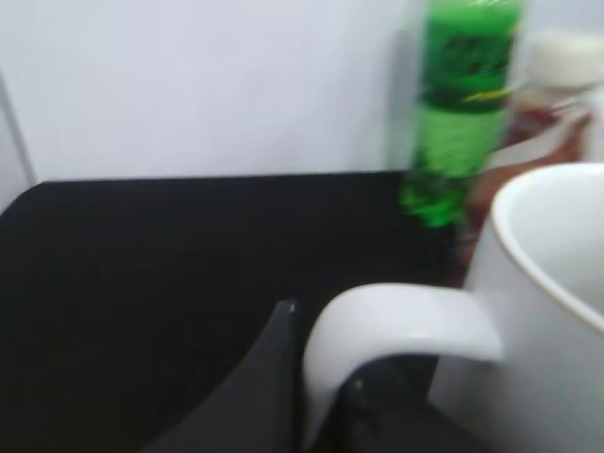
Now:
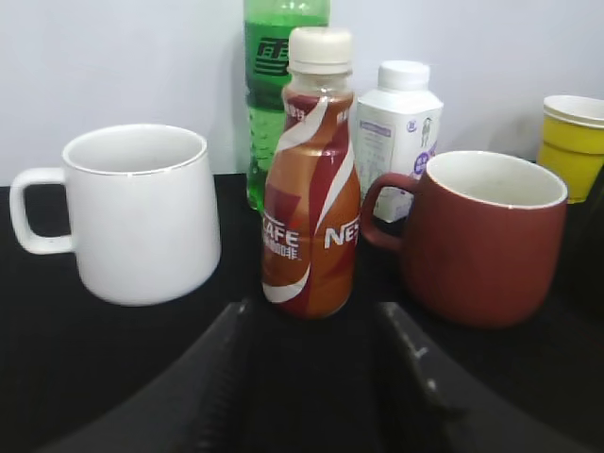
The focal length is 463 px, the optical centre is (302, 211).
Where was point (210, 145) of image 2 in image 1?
[359, 143]
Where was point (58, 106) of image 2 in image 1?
[220, 103]
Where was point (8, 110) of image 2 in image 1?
[175, 108]
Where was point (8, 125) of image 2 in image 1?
[173, 121]
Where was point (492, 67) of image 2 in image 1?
out of view
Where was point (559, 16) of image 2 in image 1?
out of view
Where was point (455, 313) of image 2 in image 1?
out of view
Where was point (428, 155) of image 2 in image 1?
out of view
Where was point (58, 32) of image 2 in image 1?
[227, 31]
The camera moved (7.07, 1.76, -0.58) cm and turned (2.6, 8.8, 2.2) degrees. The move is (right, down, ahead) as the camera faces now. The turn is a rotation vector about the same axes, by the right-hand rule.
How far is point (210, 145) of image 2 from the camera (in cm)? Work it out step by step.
Same point in image 1: (359, 143)
Lens distortion: small
With the camera's turn undone = (359, 143) rotated by (-2.6, -8.8, -2.2) degrees = (285, 164)
Parallax in x = 285 - 210 = 75 px
Pixels from centre = 285 - 302 = -17 px
Depth = (focal length × move right - pixels from centre × move ahead) / parallax = (463 × 7.07 - (-17) × (-0.58)) / 75 = (3273.41 - 9.86) / 75 = 3263.55 / 75 = 43.5 cm
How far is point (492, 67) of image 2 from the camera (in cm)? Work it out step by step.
Same point in image 1: out of view, so can't triangulate
Depth ≈ 46.6 cm
